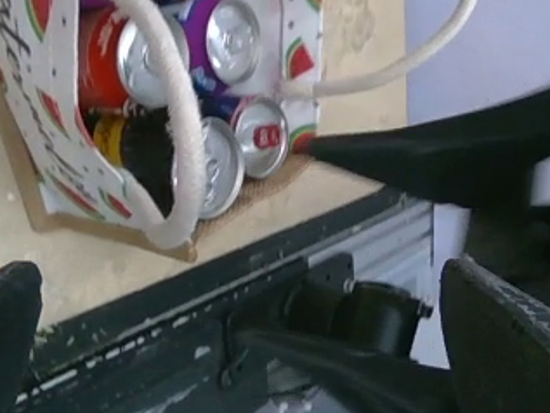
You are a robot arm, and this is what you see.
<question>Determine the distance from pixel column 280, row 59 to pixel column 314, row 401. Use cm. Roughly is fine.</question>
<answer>About 42 centimetres.</answer>
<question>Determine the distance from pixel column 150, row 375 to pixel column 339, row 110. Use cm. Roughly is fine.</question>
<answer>About 33 centimetres.</answer>
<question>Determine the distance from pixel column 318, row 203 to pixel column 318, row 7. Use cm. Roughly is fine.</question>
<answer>About 30 centimetres.</answer>
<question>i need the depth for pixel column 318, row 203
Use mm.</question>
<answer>Pixel column 318, row 203 sits about 710 millimetres away.</answer>
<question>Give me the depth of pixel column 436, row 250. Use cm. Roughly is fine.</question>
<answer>Roughly 91 centimetres from the viewpoint.</answer>
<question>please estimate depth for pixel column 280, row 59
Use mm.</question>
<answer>453 millimetres, roughly.</answer>
